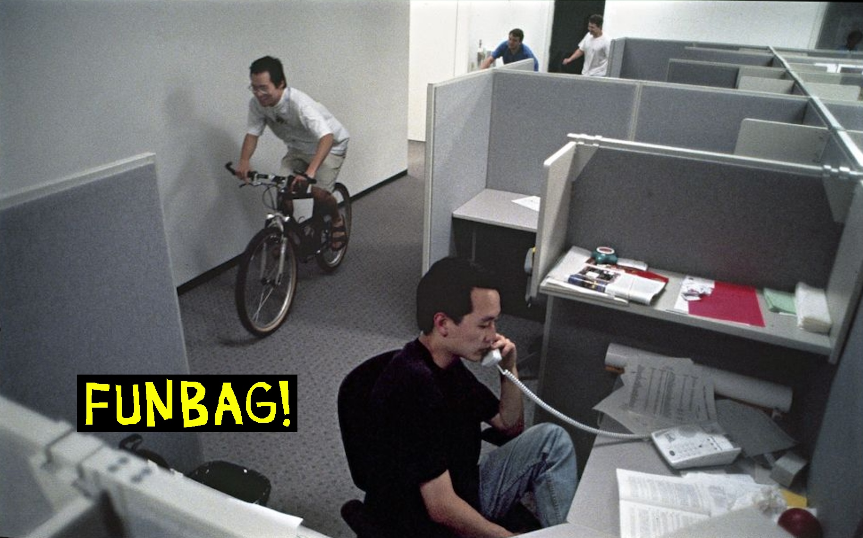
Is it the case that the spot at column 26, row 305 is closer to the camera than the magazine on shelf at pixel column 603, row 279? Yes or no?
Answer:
yes
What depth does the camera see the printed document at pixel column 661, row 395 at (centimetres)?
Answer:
195.0
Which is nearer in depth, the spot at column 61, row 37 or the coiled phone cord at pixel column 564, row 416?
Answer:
coiled phone cord at pixel column 564, row 416
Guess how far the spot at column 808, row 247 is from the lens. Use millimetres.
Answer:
2087
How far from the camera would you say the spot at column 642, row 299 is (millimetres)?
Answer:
2044
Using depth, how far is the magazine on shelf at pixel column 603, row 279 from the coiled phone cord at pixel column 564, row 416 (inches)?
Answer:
17.6
